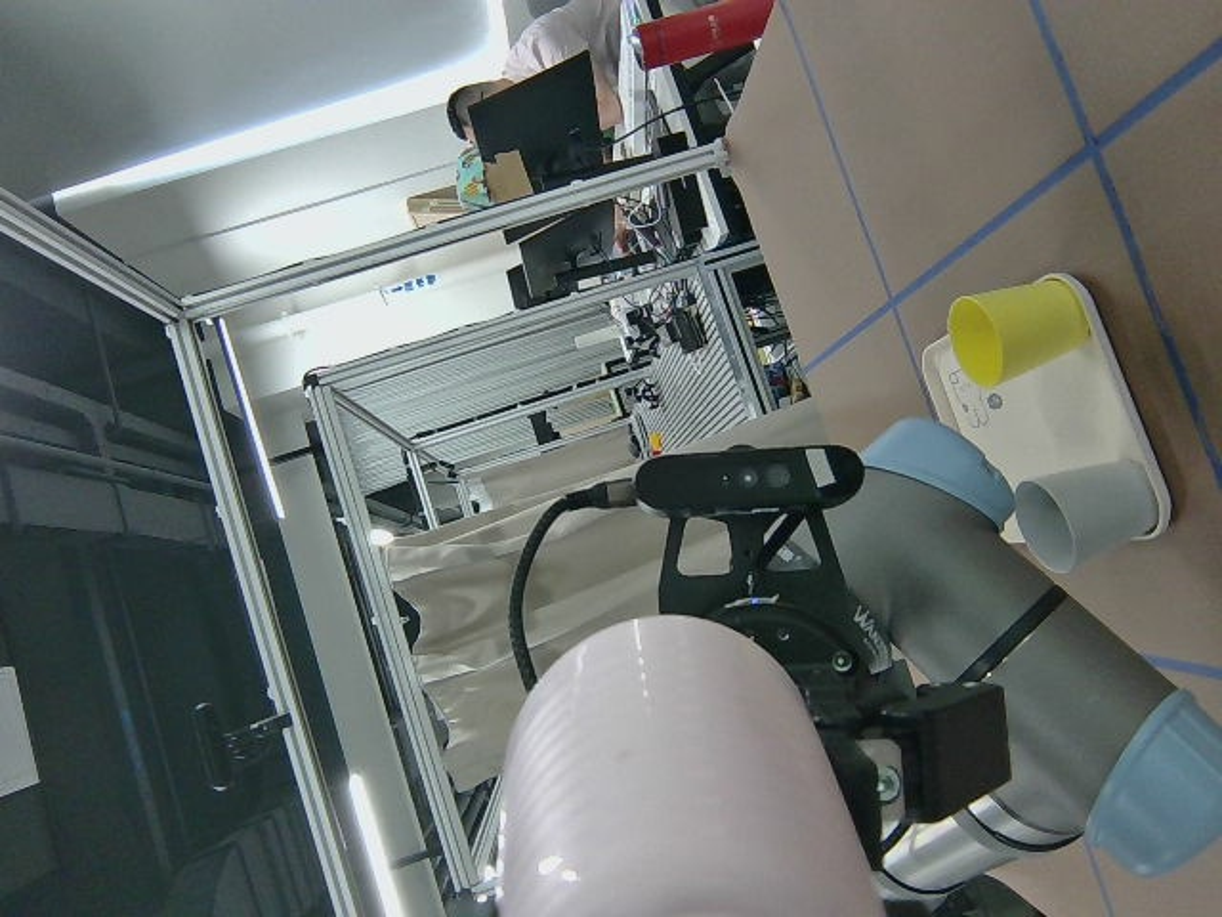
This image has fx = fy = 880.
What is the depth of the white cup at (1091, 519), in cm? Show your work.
Actual size ≈ 6.5 cm
Endpoints: (1068, 470), (1106, 549)
Size in pixels = √((1106 - 1068)² + (549 - 470)²) = 88 px
Depth = focal length · actual size / size in pixels = 880 · 6.5 / 88 = 65.0 cm
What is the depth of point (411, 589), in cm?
190.6
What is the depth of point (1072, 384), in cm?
73.3
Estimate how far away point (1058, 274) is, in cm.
69.4
